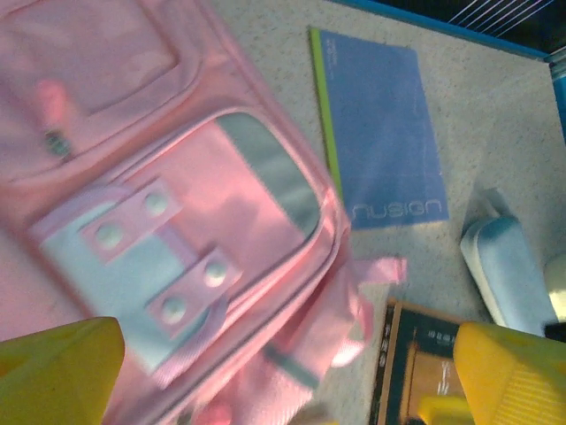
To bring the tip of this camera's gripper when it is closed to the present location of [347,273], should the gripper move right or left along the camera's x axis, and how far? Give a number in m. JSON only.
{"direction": "right", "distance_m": 0.048}

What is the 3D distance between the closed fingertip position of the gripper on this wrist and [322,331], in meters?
0.158

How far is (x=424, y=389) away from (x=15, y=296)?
1.111ft

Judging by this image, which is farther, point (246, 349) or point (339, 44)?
point (339, 44)

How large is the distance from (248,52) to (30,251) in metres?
0.243

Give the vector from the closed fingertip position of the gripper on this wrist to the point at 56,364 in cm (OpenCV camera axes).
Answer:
(-4.7, -0.3, -2.4)

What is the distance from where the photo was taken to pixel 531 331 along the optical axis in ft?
1.249

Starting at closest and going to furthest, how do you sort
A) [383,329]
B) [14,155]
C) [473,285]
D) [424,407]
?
[14,155] < [424,407] < [383,329] < [473,285]

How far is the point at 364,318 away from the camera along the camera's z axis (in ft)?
1.014

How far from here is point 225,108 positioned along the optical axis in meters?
0.242

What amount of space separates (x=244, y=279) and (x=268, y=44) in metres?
0.230

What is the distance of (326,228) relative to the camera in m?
0.267

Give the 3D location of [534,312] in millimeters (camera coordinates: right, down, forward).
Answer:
(284, 114, 385)

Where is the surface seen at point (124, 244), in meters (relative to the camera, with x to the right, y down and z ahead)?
(-0.095, 0.020, 0.206)

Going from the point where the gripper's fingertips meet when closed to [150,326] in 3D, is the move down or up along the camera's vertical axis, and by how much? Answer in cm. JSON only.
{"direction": "down", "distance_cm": 3.3}

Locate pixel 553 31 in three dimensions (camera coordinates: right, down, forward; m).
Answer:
(0.429, -0.286, 0.542)

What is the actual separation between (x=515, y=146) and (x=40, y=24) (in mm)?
556

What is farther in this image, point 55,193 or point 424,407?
point 424,407

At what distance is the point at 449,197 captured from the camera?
0.410 meters

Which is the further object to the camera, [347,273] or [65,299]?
[347,273]

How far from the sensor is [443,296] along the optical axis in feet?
1.245

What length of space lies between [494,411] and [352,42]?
1.241 ft

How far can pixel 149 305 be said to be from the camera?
0.205 meters

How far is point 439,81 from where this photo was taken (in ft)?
1.434

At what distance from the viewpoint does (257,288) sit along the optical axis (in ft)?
0.756

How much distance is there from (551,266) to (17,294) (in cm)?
57.9

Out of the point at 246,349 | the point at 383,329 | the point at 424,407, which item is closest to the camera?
the point at 246,349
